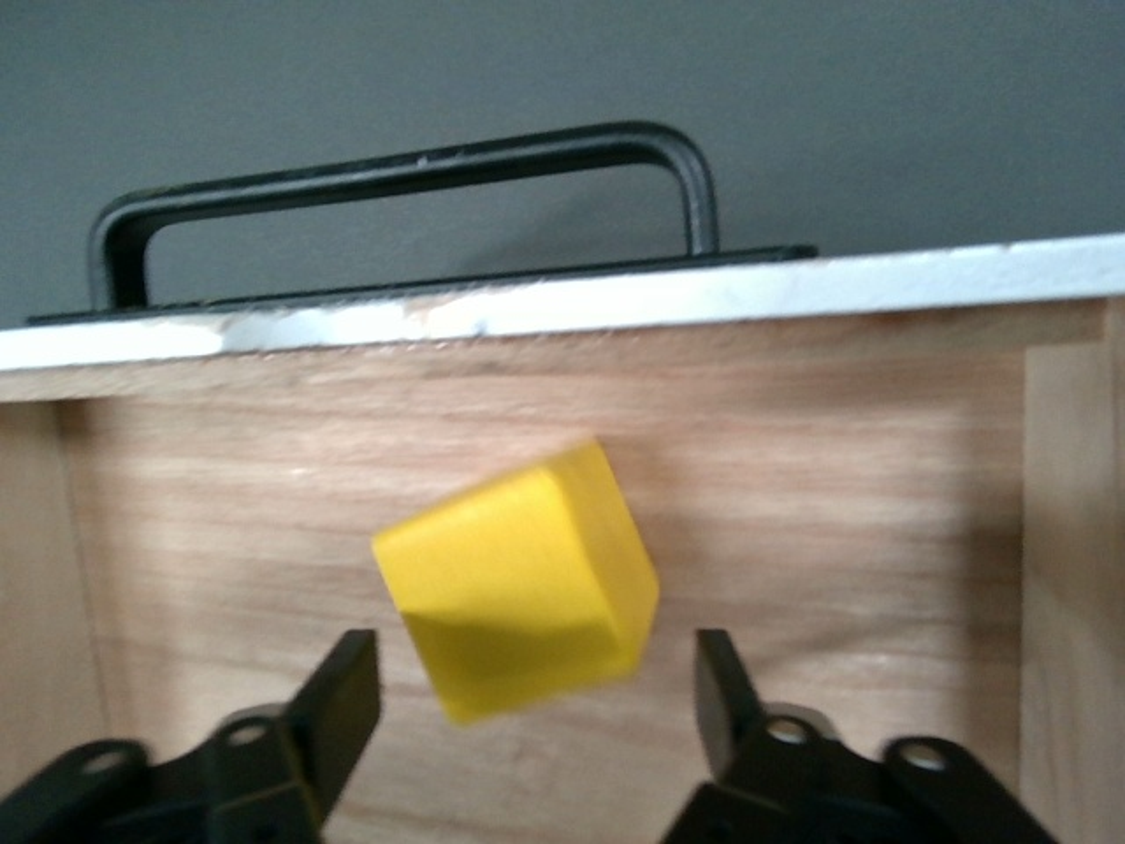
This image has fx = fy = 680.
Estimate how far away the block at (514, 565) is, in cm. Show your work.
Physical size ≈ 4.6 cm
Edge pixels: (482, 486), (566, 689)
Apparent size = √((566 − 482)² + (689 − 486)²) = 220 px
Depth = focal length × physical size ÷ apparent size = 680 × 4.6 ÷ 220 = 14.2 cm
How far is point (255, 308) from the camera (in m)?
0.134
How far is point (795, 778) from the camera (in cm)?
9.9
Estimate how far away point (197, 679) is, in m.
0.235
